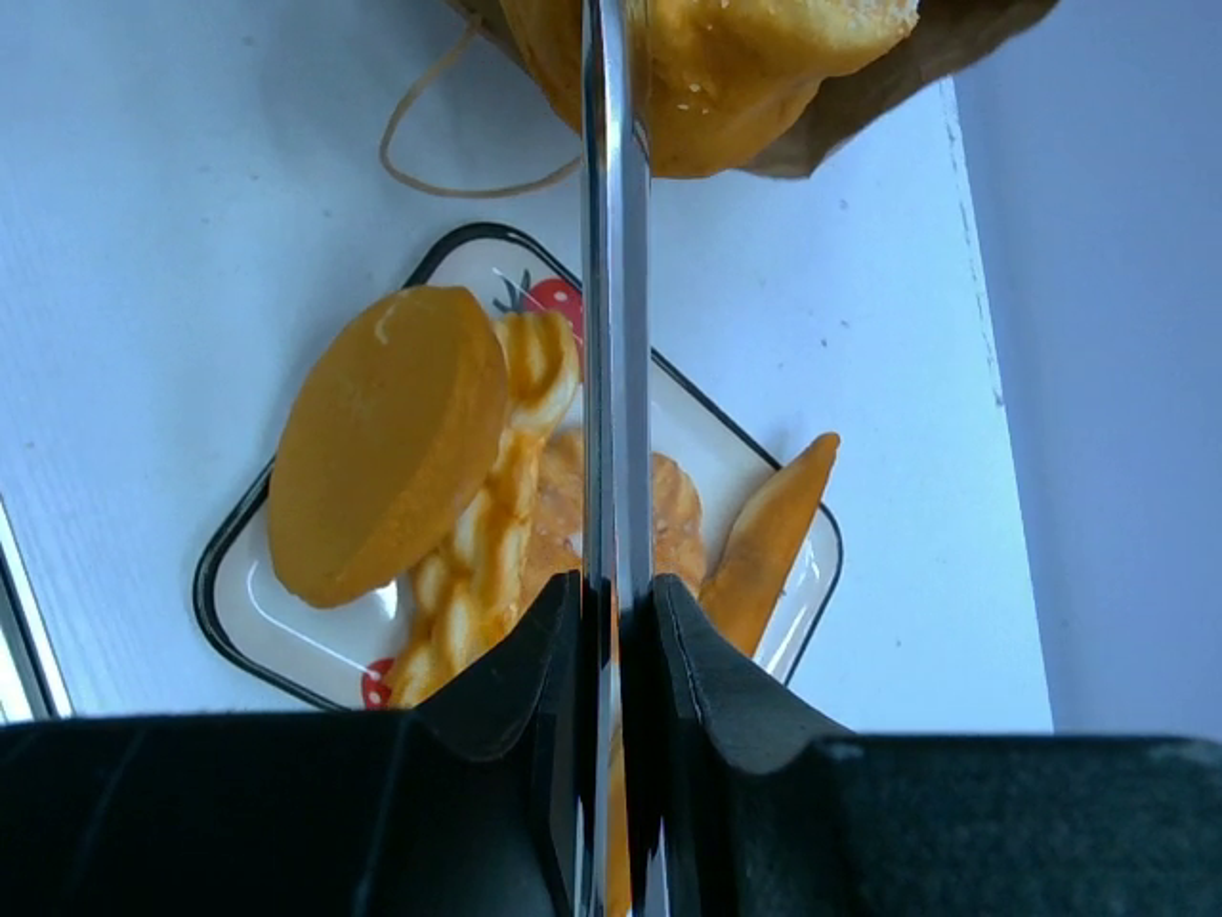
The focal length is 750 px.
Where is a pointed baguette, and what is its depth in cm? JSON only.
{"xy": [762, 545], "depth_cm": 46.5}
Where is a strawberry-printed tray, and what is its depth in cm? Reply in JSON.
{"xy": [239, 610], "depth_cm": 35.6}
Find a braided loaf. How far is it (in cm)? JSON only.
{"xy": [476, 556], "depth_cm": 36.8}
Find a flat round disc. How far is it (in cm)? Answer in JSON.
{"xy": [382, 451], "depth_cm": 31.4}
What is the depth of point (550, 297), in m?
0.435
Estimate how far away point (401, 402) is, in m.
0.314
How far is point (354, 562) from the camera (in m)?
0.314
